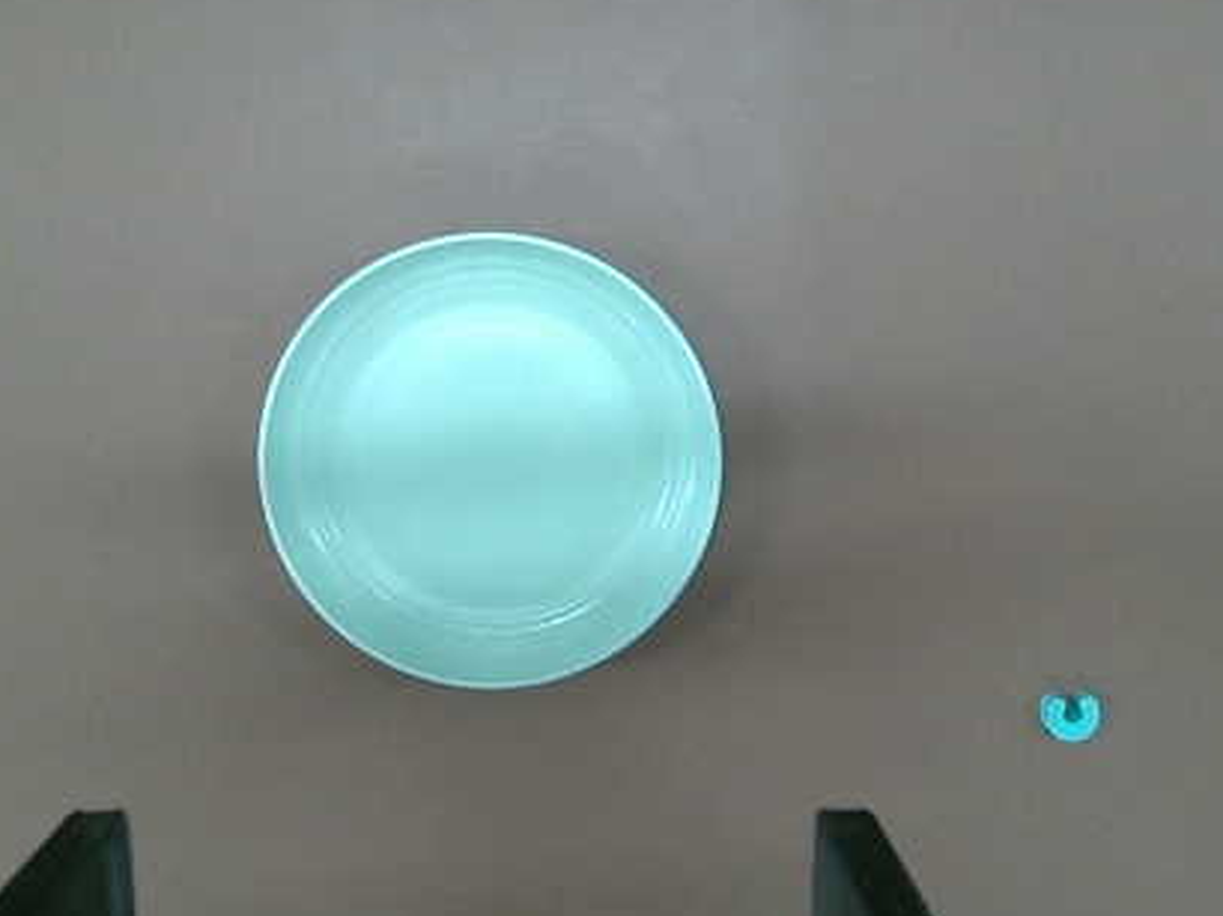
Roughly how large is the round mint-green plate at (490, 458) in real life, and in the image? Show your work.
True size ≈ 19.8 cm
Edges: (285, 563), (696, 358)
Size in pixels = √((696 − 285)² + (563 − 358)²) = 459 px
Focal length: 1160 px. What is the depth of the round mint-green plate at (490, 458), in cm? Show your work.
Depth = focal length × true size ÷ size in pixels = 1160 × 19.8 ÷ 459 = 50.0 cm
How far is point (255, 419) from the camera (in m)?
0.52
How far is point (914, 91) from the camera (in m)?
0.50
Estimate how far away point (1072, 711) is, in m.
0.53
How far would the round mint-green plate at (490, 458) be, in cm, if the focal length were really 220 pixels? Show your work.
Depth = focal length × true size ÷ size in pixels = 220 × 19.8 ÷ 459 = 9.5 cm
